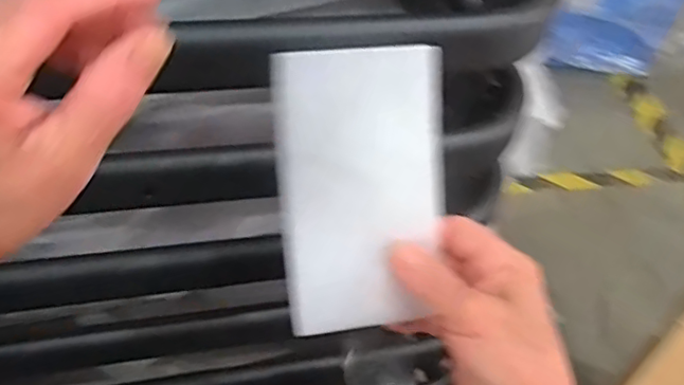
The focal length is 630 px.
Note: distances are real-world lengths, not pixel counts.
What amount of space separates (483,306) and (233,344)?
0.895ft

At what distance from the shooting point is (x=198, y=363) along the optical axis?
52.0 cm

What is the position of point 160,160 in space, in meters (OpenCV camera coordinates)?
(-0.104, -0.019, 0.361)

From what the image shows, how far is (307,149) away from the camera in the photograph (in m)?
0.313

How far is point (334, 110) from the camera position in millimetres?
311

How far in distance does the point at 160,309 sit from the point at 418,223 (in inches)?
8.96

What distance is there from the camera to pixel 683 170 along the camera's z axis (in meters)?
1.510

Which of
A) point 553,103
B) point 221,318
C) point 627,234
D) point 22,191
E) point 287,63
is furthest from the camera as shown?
point 627,234

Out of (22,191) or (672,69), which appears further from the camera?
(672,69)

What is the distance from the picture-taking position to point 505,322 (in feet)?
0.964

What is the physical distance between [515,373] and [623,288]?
40.15 inches

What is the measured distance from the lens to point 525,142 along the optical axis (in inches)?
29.12

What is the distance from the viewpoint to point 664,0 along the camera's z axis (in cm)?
151.7

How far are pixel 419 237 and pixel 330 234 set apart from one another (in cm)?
4.8

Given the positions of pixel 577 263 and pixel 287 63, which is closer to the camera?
pixel 287 63

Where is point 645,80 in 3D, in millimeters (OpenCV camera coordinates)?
(831, -306, 1724)

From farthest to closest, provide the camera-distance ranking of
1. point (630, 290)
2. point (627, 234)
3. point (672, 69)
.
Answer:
point (672, 69)
point (627, 234)
point (630, 290)

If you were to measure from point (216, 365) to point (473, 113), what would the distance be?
0.294m

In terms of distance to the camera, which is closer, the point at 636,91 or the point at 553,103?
the point at 553,103

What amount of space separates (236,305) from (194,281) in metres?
0.055

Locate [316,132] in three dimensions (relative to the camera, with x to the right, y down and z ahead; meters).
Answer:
(-0.013, -0.030, 0.312)

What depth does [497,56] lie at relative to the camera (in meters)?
0.379

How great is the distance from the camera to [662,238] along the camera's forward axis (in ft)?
4.347
